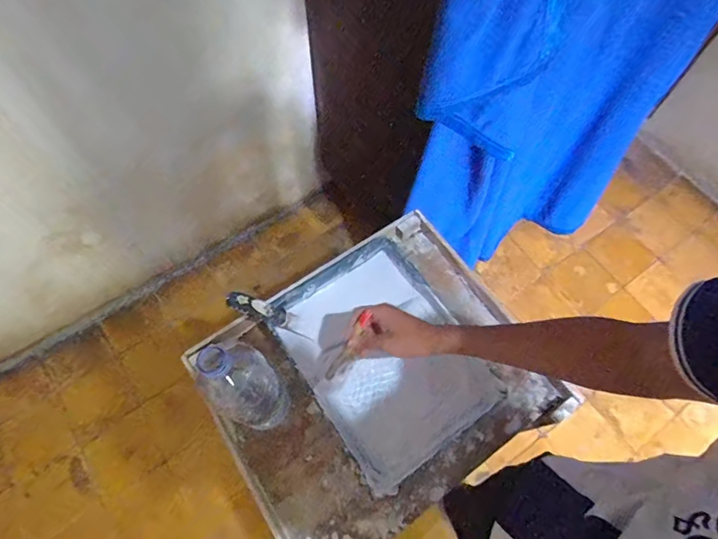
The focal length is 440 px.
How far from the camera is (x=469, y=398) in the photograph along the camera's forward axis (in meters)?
0.745

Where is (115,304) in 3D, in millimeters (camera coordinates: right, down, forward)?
(-831, 121, 1517)

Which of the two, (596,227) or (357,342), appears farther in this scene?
(596,227)

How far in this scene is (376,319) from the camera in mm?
636

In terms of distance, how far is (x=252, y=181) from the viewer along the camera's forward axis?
1.582m

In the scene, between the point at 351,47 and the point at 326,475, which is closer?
the point at 326,475

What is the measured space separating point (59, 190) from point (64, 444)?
0.833 m

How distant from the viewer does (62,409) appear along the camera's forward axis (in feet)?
4.659

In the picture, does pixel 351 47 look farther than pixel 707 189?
No

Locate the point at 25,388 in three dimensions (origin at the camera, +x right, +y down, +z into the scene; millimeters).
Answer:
(-1061, 380, 1415)

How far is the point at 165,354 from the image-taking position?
1527 millimetres

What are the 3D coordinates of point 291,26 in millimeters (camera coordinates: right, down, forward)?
(-177, -640, 1170)

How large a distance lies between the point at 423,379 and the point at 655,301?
1.283 meters

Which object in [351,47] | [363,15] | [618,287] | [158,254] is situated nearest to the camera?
[363,15]

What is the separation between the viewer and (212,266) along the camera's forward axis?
1603mm

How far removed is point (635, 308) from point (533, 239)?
0.433 m

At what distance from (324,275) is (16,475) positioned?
1.282 m

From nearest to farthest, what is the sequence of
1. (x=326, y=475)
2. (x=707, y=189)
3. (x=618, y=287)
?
1. (x=326, y=475)
2. (x=618, y=287)
3. (x=707, y=189)

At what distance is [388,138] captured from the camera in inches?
55.05

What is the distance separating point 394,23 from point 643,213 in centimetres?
136.9

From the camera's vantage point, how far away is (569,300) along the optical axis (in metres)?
1.649

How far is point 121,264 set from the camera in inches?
55.88

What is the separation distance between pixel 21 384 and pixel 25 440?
17.1 centimetres
